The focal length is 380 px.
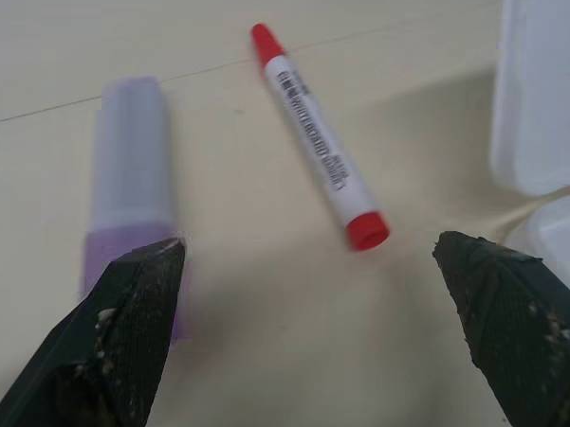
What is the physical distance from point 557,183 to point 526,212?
0.015 m

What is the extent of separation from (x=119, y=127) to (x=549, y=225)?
0.166 meters

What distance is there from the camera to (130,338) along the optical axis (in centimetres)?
6.5

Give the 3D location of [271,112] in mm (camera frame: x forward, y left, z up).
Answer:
(170, 6, 46)

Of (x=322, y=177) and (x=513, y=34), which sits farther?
(x=322, y=177)

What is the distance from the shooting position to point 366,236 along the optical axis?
0.124 m

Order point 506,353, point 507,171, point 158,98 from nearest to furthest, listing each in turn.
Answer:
point 506,353, point 507,171, point 158,98

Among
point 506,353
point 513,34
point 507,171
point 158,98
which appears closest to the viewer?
point 506,353

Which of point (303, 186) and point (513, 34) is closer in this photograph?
point (513, 34)

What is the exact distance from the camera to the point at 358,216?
0.420 ft

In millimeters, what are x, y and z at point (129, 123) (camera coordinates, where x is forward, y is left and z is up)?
(147, 61, 36)

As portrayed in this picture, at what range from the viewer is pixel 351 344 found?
0.361 feet

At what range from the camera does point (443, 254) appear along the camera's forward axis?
0.320ft

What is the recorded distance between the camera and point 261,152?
0.157m

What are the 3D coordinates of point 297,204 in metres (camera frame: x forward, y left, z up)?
(0.143, -0.005, 0.003)

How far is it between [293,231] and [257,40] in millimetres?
110

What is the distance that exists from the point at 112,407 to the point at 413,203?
0.118 meters

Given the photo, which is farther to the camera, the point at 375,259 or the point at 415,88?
the point at 415,88

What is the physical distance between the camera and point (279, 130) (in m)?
0.164

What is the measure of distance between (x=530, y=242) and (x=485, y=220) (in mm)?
17

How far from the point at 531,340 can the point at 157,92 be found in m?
0.160

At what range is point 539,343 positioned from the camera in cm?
6.3

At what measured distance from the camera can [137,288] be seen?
0.070 m
